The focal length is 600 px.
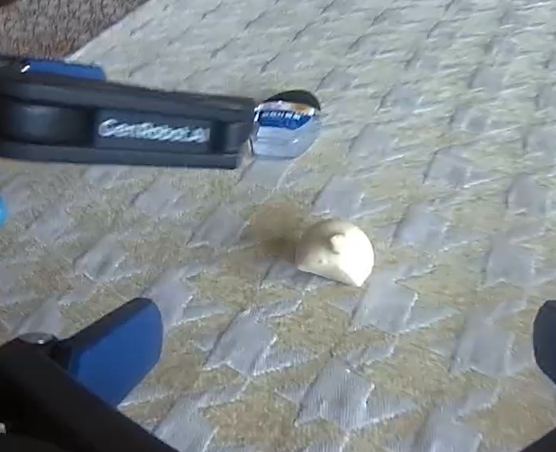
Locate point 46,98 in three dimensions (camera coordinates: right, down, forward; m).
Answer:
(-0.056, -0.029, 0.132)

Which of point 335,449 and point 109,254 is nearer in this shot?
point 335,449

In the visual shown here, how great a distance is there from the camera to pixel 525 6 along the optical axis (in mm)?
408

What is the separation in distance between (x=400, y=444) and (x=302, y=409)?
0.037 metres

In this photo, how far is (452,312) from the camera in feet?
0.756

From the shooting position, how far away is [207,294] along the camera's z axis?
253mm

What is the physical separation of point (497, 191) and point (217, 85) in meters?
0.188

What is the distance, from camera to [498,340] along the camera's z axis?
0.218 metres

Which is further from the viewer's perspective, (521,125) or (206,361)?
(521,125)

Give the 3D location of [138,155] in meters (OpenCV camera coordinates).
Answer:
(-0.037, -0.018, 0.156)

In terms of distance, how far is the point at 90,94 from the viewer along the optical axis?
139 millimetres

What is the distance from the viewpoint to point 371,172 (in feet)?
0.970

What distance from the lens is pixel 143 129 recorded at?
154mm

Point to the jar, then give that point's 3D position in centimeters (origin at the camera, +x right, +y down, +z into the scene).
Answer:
(288,129), at (0.5, -4.9, 30.2)

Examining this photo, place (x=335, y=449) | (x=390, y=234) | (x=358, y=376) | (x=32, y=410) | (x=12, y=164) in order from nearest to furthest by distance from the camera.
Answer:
(x=32, y=410), (x=335, y=449), (x=358, y=376), (x=390, y=234), (x=12, y=164)

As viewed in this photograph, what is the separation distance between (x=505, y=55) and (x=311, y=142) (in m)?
0.154

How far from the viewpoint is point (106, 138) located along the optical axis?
14.7 cm

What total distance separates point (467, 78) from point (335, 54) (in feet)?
0.295
